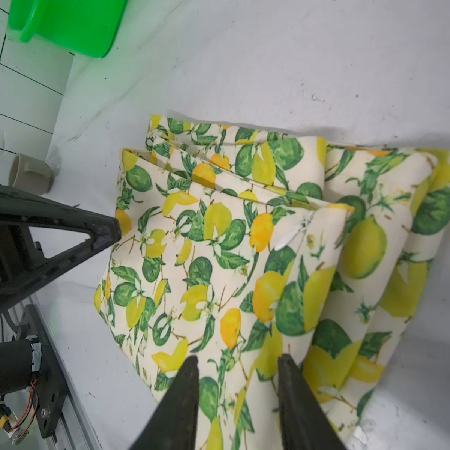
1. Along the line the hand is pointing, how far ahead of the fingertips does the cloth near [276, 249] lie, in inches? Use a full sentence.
For the fingertips to be even with the cloth, the arm must advance 2.2 in.
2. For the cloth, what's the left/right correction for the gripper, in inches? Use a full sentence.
The left/right gap between the gripper fingers and the cloth measures 0.9 in to the right.
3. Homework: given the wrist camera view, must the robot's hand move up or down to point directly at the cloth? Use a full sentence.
In the wrist camera frame, the gripper points at the cloth by going up.
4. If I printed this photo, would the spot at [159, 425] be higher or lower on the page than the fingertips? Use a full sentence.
The spot at [159, 425] is lower in the photo.
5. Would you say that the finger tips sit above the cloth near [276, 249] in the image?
No.
